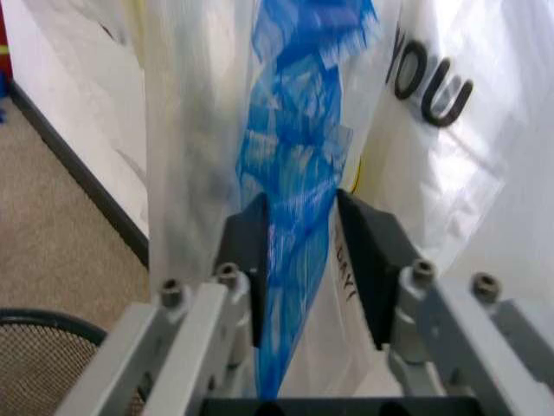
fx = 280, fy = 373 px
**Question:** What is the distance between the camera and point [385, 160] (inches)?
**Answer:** roughly 8.0 inches

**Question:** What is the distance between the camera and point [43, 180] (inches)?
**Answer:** roughly 24.5 inches

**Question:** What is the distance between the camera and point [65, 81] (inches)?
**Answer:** roughly 21.8 inches

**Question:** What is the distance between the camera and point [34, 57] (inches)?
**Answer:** roughly 24.1 inches

